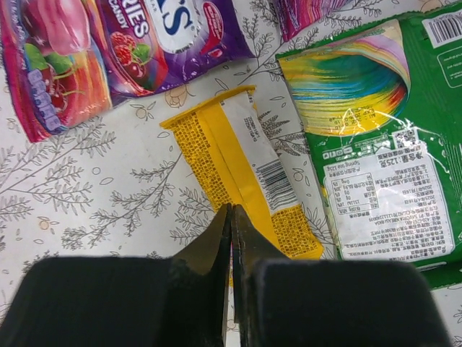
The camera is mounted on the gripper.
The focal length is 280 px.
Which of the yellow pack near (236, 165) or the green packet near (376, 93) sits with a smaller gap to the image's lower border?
The yellow pack.
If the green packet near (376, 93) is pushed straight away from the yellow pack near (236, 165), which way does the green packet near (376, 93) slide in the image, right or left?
Right.
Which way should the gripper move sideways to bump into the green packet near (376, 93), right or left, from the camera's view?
Right.
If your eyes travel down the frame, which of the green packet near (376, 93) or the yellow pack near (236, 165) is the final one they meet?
The yellow pack.
